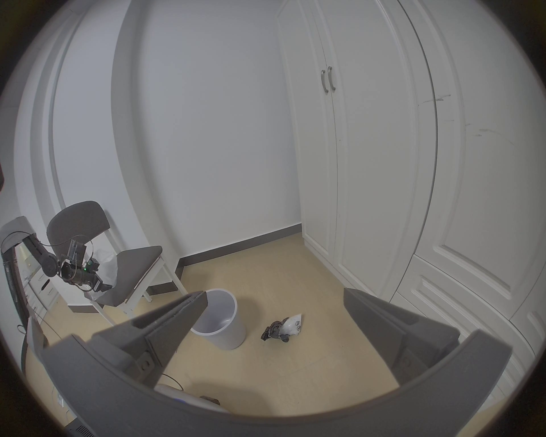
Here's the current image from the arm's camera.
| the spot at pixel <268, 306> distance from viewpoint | 75.4 cm |
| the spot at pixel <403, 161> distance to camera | 32.3 cm |
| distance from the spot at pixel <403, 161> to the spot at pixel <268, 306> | 88.6 cm |
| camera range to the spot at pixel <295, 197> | 126.4 cm |
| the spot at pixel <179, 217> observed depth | 100.2 cm |
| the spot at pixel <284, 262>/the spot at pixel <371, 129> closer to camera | the spot at pixel <371, 129> |
